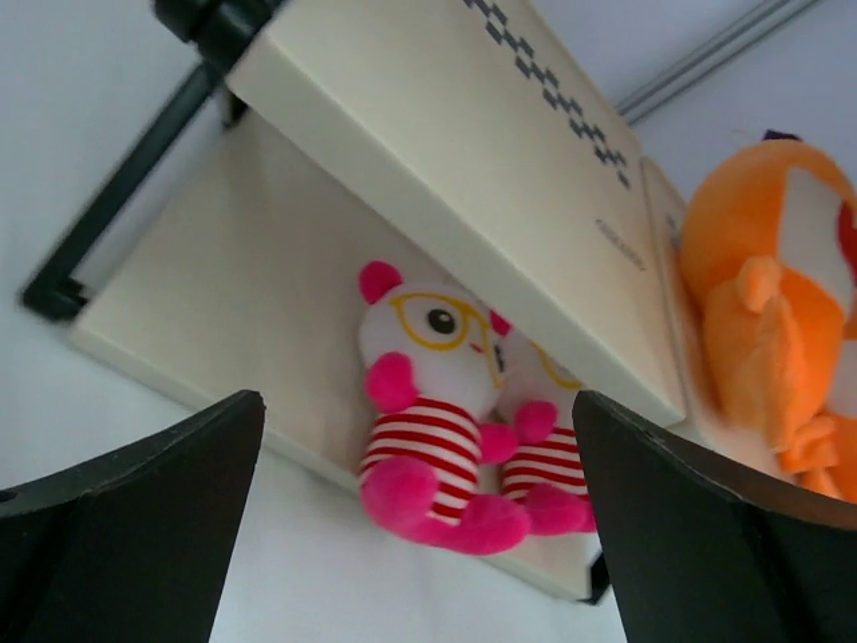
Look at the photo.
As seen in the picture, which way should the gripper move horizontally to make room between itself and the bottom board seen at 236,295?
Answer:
right
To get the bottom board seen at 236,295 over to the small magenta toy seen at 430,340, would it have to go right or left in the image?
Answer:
right
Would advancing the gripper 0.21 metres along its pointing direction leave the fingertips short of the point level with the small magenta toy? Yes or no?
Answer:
No
